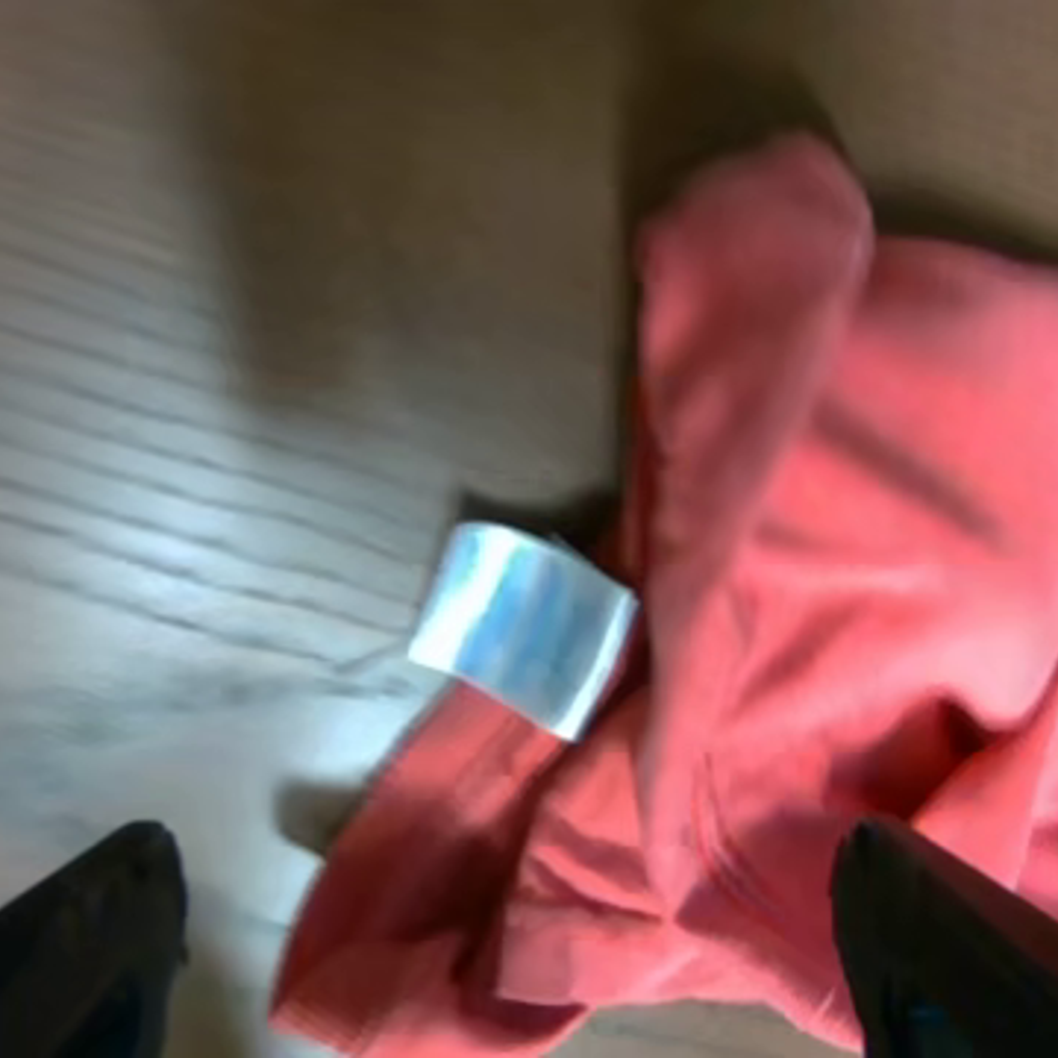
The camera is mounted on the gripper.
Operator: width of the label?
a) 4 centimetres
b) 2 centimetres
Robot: a)
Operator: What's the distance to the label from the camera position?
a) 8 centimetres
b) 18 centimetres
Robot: b)
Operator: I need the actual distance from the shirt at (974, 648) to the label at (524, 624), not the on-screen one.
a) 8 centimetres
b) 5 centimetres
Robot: a)
